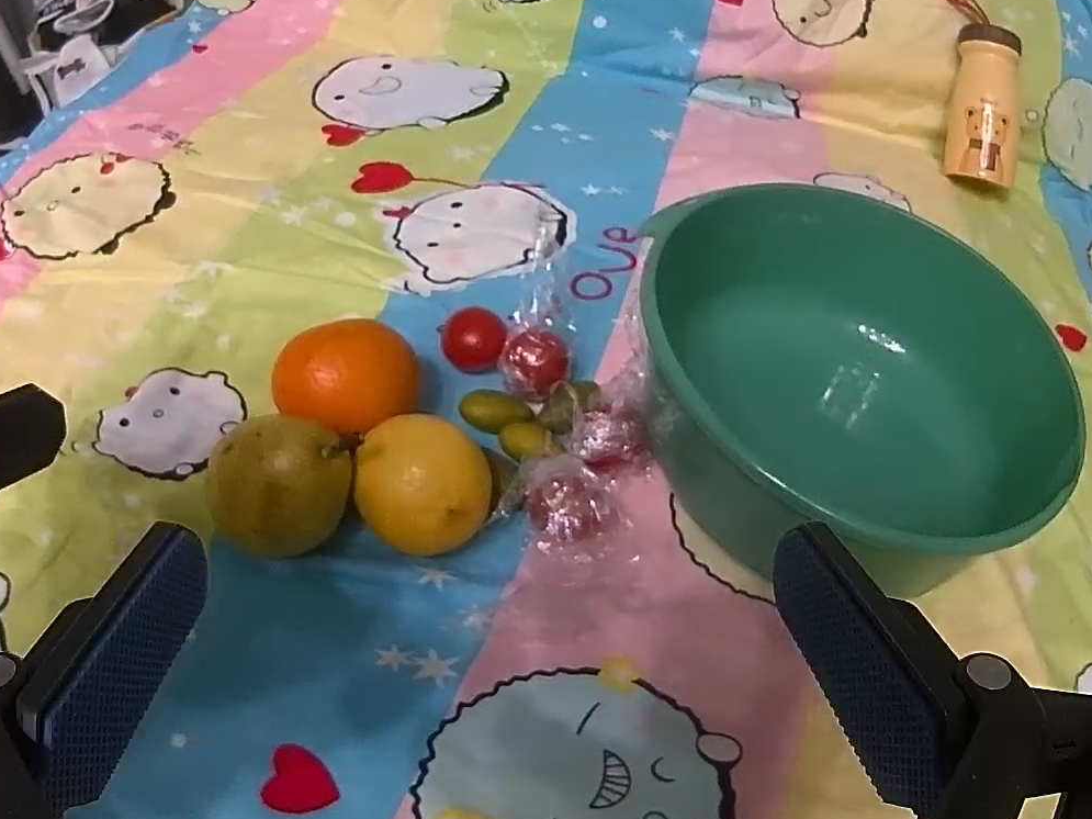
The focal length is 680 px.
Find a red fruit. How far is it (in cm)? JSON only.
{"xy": [537, 359], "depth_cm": 30.5}
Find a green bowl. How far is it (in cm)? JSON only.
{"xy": [847, 369], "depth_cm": 32.2}
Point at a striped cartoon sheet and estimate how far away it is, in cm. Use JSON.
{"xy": [427, 47], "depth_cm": 62.2}
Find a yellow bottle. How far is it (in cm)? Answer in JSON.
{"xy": [981, 146], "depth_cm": 43.5}
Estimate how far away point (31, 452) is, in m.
0.12
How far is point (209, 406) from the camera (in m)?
0.31
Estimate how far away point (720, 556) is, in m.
0.26
